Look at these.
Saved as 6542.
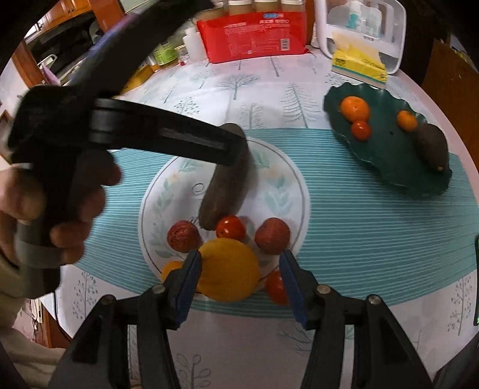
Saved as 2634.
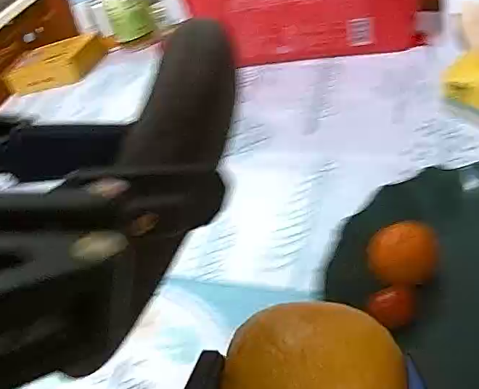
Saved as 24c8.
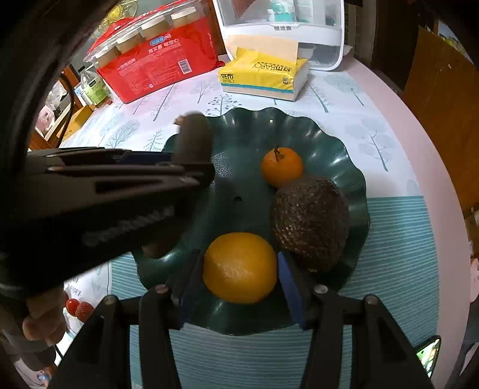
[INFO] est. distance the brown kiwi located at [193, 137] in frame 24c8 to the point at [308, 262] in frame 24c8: 4.6 inches
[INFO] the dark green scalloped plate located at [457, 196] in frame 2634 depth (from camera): 12.5 inches
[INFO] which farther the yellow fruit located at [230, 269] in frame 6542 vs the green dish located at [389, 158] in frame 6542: the green dish
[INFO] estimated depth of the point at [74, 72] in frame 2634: 27.4 inches
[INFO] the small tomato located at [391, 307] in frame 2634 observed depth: 10.3 inches
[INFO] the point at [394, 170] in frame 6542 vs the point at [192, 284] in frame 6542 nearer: the point at [192, 284] in frame 6542
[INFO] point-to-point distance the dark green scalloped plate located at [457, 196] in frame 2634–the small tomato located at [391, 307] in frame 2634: 4.6 inches
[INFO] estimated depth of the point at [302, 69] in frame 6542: 12.3 inches
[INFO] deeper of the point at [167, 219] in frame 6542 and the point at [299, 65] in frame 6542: the point at [299, 65] in frame 6542
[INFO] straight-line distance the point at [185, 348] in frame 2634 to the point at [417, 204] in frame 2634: 8.1 inches
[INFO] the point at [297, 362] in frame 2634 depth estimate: 3.9 inches
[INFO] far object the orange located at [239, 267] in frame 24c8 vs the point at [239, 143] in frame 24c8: the point at [239, 143] in frame 24c8
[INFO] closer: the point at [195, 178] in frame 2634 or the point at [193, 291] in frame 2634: the point at [195, 178] in frame 2634
